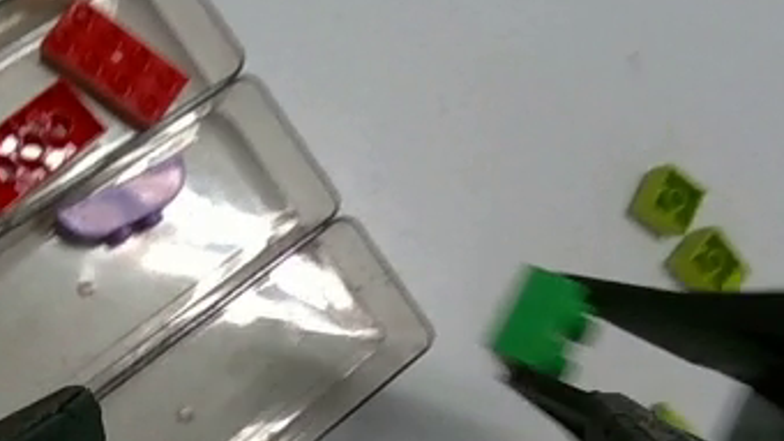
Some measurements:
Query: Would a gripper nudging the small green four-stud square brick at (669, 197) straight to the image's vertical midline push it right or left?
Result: left
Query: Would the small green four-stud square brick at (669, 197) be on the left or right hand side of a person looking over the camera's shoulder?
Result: right
